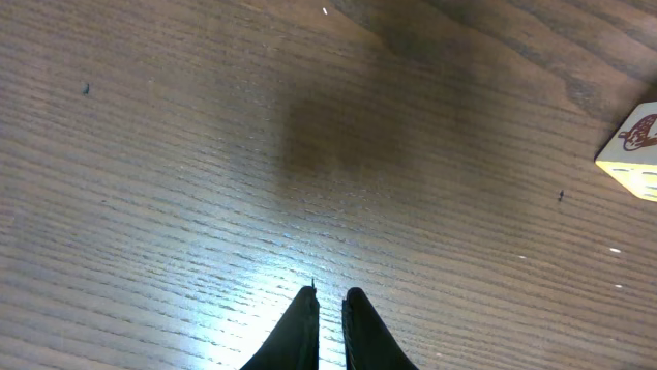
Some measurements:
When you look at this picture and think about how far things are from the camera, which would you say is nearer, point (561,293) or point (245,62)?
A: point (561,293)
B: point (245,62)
B

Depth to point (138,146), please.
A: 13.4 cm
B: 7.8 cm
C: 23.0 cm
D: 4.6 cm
A

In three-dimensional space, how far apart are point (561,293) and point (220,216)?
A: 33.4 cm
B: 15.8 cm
B

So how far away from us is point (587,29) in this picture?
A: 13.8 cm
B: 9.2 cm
A

